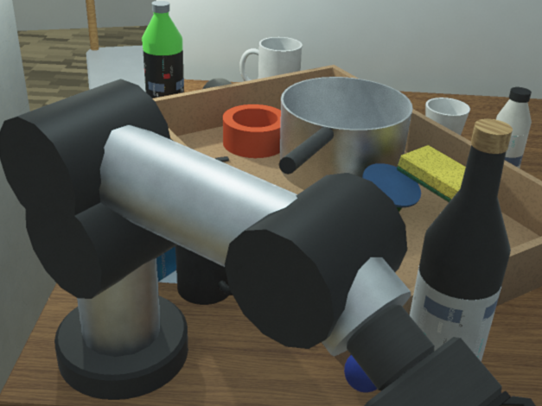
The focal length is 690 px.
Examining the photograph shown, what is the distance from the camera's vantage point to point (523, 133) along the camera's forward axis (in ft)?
3.403

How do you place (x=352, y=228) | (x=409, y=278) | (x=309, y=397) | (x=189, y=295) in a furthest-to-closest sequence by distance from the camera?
1. (x=409, y=278)
2. (x=189, y=295)
3. (x=309, y=397)
4. (x=352, y=228)

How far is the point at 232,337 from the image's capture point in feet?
2.545

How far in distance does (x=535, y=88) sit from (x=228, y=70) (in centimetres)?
64.2

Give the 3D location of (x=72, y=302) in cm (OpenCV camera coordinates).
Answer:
(-23.4, 11.8, 81.6)

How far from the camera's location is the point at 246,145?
1121 mm

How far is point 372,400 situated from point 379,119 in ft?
2.323

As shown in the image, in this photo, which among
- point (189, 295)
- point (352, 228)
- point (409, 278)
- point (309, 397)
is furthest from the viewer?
point (409, 278)

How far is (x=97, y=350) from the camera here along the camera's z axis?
0.696m

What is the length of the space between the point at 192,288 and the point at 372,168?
32.8cm

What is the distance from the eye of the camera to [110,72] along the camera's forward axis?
7.089ft

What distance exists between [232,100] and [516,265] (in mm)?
593

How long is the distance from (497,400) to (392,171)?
0.513 metres

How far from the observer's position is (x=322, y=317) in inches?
20.09

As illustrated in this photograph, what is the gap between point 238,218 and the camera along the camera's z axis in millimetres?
549

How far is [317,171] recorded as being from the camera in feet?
3.347

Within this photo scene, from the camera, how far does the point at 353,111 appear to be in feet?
3.816

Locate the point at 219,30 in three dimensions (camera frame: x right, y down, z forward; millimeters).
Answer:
(-104, -351, 1411)

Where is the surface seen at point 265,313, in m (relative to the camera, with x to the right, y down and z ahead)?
(-0.004, 0.088, 0.550)

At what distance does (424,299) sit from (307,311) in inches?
6.48

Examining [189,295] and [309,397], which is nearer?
[309,397]

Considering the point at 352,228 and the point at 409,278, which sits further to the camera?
the point at 409,278
